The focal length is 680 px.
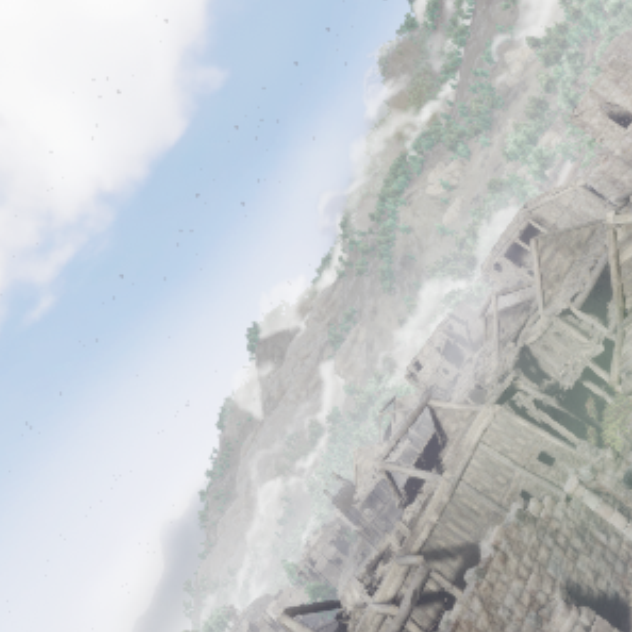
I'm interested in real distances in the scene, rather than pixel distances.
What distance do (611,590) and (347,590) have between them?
17.5m

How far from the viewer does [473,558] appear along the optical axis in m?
34.4

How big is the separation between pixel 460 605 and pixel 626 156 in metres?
42.2

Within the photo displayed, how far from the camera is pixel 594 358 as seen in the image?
37.9m

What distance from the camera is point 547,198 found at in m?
63.5

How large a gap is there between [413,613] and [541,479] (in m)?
9.25

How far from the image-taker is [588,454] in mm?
34747

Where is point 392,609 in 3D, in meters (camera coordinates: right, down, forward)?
(3.55, 12.32, 31.25)

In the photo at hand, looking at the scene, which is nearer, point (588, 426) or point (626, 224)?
point (626, 224)

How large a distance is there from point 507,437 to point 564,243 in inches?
541

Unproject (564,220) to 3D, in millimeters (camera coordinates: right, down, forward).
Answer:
(24462, -9507, 63493)

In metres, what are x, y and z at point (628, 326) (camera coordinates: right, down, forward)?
(11.93, 0.31, 24.99)

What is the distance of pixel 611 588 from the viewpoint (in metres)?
22.8

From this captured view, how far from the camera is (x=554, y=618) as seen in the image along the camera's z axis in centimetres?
2155

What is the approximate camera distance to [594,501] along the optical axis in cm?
2117

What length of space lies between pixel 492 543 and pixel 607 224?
11.2 meters

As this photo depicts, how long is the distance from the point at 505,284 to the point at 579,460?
30932 millimetres

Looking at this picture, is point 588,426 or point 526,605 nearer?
point 526,605

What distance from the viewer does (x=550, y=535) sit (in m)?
23.2

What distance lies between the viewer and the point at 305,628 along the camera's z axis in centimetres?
3543
